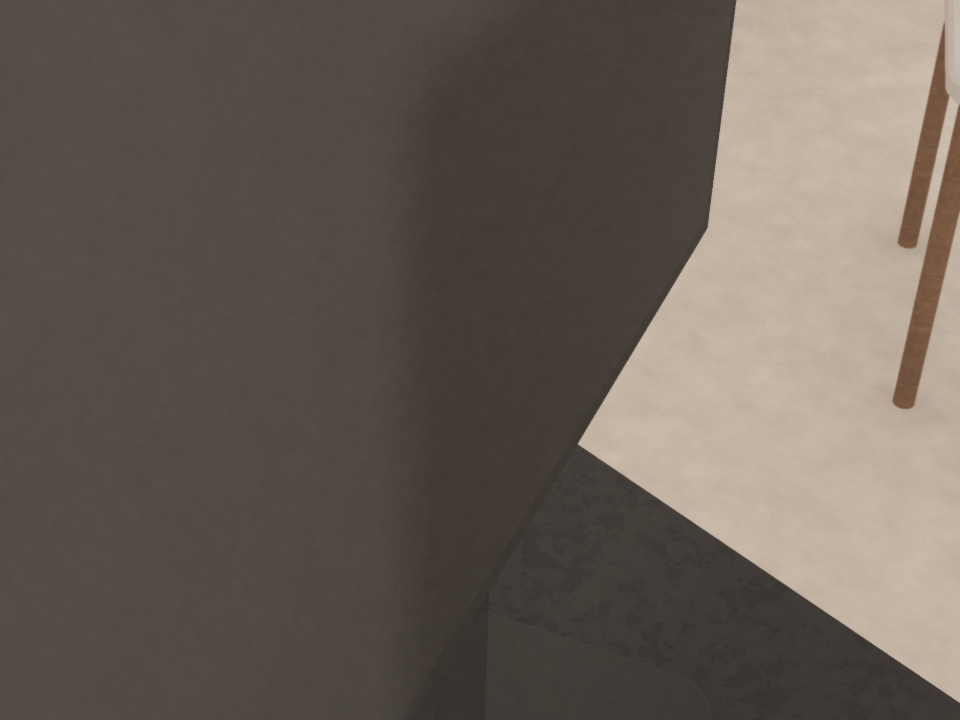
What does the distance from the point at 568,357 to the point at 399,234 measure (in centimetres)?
21.8

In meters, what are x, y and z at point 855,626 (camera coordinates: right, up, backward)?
(0.410, -0.291, -1.805)

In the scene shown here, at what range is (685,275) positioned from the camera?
7.661 ft

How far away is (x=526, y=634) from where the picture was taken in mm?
812

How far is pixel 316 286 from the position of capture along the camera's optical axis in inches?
16.63

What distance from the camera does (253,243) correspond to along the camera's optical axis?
0.383 m

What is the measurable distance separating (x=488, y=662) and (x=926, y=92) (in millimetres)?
2204

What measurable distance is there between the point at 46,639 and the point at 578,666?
483mm

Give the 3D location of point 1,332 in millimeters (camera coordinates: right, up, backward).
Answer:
(-86, 5, -299)

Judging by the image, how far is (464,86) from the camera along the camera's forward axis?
483 millimetres

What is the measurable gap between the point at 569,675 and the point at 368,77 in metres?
0.441

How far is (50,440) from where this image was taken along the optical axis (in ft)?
1.062

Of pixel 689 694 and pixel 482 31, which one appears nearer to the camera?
pixel 482 31

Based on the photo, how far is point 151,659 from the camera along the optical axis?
0.390 meters

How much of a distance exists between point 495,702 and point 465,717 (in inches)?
2.73

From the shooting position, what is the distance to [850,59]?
287.3 cm

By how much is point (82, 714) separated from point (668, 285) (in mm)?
500

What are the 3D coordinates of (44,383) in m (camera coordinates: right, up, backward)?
(-0.083, -0.004, -0.316)

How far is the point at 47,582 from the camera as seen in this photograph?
0.337 metres

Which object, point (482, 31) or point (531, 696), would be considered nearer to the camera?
point (482, 31)

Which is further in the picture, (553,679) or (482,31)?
(553,679)
